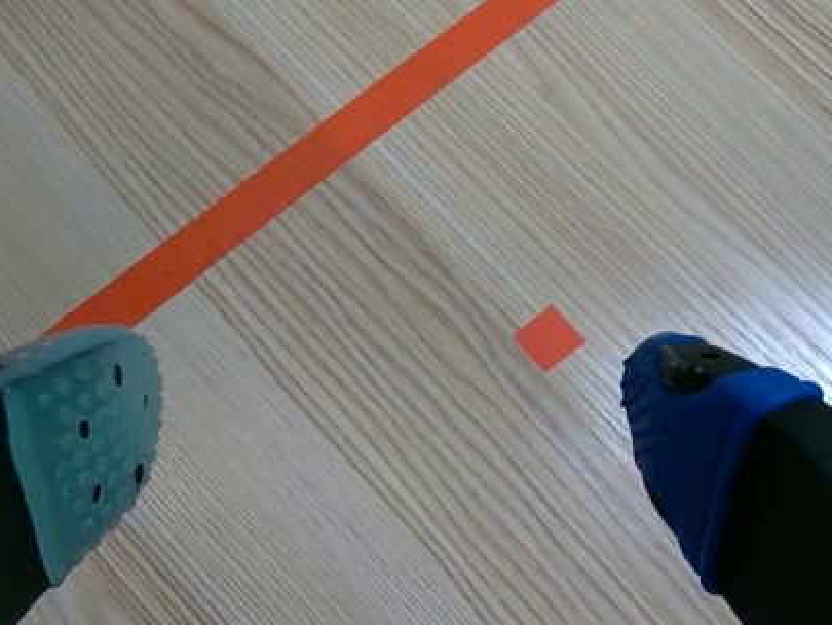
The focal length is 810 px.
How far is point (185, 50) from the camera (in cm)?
33.4
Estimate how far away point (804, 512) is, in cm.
8.9
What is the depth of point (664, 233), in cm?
32.0
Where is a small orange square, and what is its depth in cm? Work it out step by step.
Location: (547, 336)
Opposite edges: (529, 356), (567, 322)
Span in the image = √((567 − 529)² + (356 − 322)²) = 51 px
True span ≈ 2.0 cm
Distance from the camera = focal length × true span / span in the image = 810 × 2.0 / 51 = 31.8 cm
